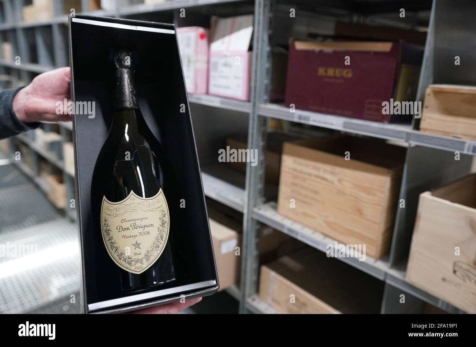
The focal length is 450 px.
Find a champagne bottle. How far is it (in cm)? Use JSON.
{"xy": [131, 195], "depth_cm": 56.6}
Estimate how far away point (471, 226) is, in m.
0.623
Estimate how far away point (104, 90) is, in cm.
64.4
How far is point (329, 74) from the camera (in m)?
0.795
